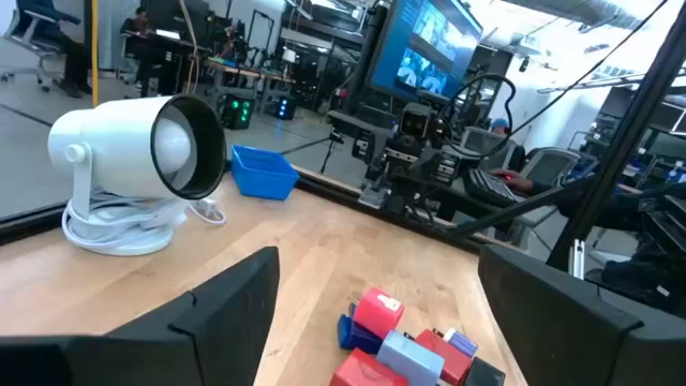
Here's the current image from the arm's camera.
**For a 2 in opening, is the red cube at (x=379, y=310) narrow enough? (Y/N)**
Y

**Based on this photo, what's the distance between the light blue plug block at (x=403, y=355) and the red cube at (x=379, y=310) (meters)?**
0.044

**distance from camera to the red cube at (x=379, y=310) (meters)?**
0.328

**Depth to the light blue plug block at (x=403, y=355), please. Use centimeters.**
30.4

